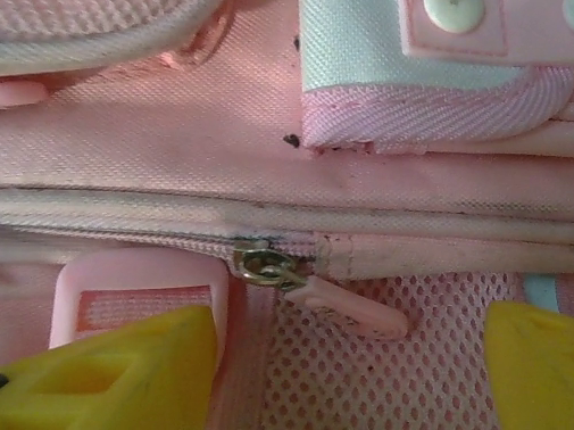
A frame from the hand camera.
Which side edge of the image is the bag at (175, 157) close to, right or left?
left
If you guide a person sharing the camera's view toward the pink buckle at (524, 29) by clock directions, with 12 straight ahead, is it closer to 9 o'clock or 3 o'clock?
3 o'clock
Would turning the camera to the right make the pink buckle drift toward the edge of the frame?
no
